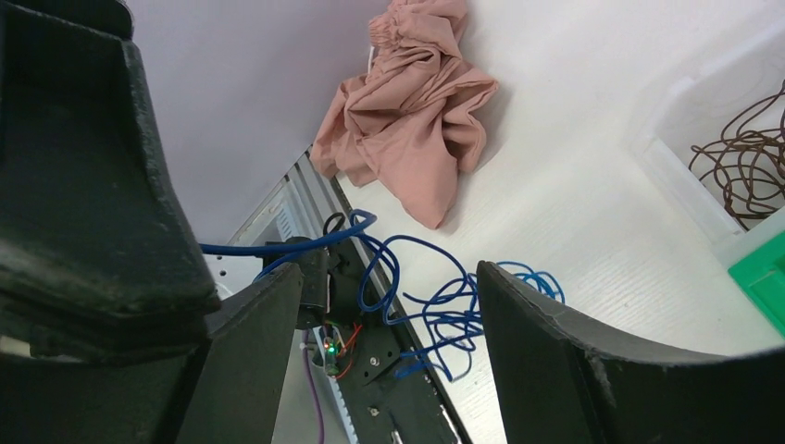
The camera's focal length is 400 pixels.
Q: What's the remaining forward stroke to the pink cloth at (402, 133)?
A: 0.316 meters
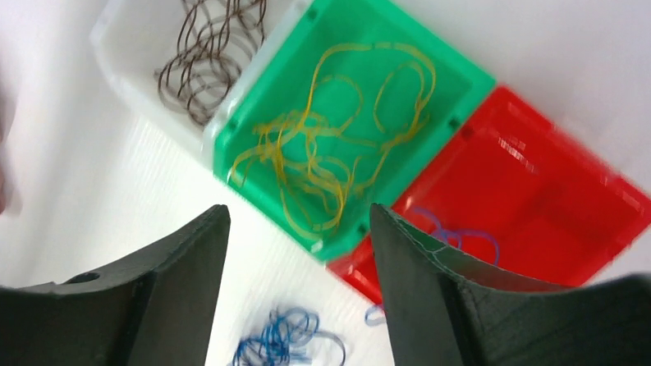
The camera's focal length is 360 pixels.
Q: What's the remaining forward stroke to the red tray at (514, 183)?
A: 0.091 meters
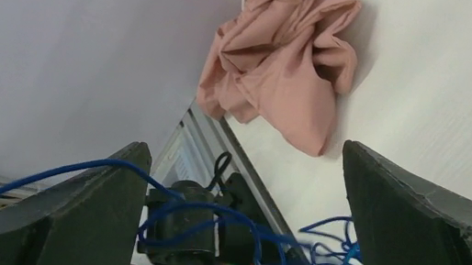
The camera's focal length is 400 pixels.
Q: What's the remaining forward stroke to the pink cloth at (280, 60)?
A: 0.267 meters
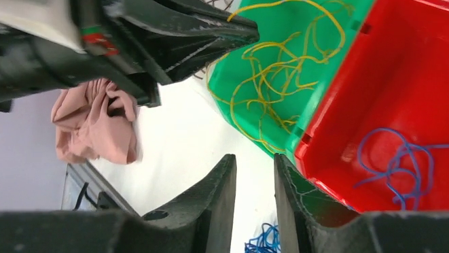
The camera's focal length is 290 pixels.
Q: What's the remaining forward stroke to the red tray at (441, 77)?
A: 0.097 meters
